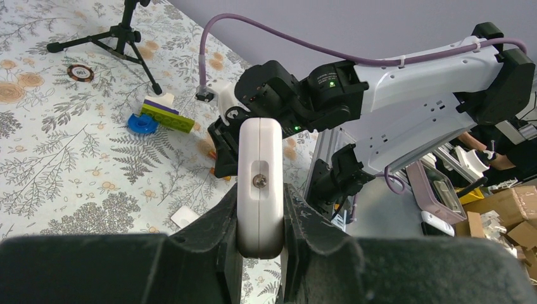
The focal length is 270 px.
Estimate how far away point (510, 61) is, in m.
0.34
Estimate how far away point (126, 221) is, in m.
0.39
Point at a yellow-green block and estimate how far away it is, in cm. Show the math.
Location: (166, 118)
Opposite edges: (141, 110), (192, 127)
Apparent span = sqrt((192 - 141)**2 + (127 - 110)**2) = 54 px
Actual span ~ 9.4 cm
Depth = focal length * actual span / apparent span = 270 * 9.4 / 54 = 47.0 cm
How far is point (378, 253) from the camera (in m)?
0.04
